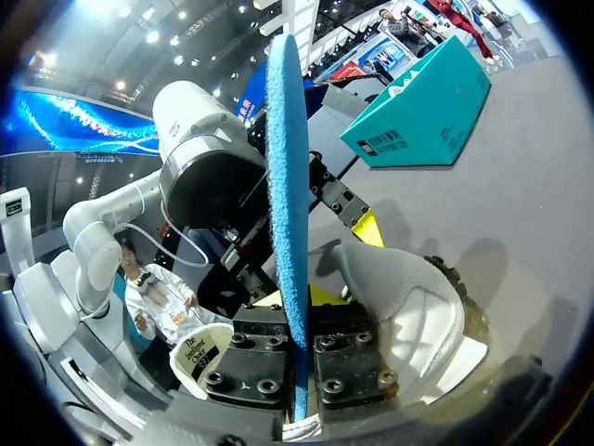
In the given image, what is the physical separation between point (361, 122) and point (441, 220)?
270 millimetres

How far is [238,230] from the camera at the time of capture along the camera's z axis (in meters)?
0.179

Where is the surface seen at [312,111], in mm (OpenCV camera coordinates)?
(152, -1416, 2472)

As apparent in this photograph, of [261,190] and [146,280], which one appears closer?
[261,190]

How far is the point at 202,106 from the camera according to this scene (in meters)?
0.180

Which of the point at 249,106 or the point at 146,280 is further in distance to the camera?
the point at 249,106

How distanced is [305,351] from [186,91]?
310 millimetres

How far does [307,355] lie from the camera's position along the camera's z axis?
68 mm

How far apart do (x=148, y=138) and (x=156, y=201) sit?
588.8 centimetres

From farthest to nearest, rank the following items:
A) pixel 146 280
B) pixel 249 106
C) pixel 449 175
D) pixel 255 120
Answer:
pixel 249 106 > pixel 255 120 > pixel 146 280 > pixel 449 175

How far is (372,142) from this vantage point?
422 millimetres

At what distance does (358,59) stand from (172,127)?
7.627m

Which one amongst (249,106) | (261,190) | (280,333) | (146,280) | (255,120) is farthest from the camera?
(249,106)

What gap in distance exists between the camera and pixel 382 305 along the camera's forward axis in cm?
7.7

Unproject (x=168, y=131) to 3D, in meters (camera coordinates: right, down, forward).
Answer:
(-0.156, -0.097, 0.178)

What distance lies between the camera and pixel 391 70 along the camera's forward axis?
499.1 cm

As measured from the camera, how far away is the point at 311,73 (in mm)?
5616

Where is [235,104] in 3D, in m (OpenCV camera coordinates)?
(-2.113, -3.504, 5.356)

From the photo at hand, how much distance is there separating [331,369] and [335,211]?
0.348 ft

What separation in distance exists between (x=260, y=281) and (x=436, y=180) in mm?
290

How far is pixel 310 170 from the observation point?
14.4 centimetres

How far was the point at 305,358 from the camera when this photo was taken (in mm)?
67

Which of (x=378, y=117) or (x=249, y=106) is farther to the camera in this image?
(x=249, y=106)
